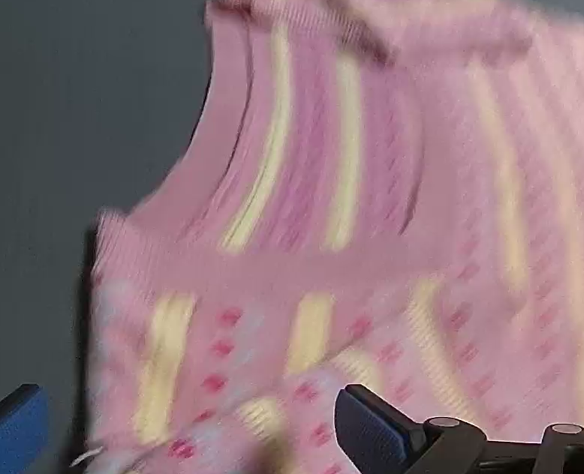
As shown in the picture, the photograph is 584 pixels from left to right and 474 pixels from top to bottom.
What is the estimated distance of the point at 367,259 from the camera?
266 millimetres

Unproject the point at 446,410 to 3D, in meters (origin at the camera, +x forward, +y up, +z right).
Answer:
(0.223, -0.071, 0.067)

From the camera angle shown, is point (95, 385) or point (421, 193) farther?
point (421, 193)

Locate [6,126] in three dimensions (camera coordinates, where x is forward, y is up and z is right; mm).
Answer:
(266, 61, -149)

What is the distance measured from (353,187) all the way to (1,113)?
0.195 metres

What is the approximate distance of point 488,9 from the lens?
0.462m

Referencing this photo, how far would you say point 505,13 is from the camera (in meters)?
0.483

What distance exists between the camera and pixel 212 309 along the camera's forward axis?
0.753 ft

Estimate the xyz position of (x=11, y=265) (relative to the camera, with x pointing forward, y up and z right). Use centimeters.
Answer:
(21.9, -1.2, -12.0)

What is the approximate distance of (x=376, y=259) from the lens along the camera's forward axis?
26.7cm

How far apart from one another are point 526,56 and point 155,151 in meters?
0.345

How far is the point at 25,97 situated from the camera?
28.3 centimetres

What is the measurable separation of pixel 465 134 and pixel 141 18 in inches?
8.99

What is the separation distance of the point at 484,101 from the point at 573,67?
0.167 metres

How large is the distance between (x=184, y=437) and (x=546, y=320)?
192 mm

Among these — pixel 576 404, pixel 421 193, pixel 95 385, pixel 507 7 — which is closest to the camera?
pixel 95 385

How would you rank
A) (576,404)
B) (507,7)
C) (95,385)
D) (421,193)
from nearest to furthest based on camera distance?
(95,385) < (576,404) < (421,193) < (507,7)

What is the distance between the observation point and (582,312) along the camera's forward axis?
0.279 meters

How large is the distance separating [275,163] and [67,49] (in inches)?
6.00

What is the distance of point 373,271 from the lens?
261mm

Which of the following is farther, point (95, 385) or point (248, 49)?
point (248, 49)

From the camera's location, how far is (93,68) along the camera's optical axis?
0.310m

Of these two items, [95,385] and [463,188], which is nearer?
[95,385]
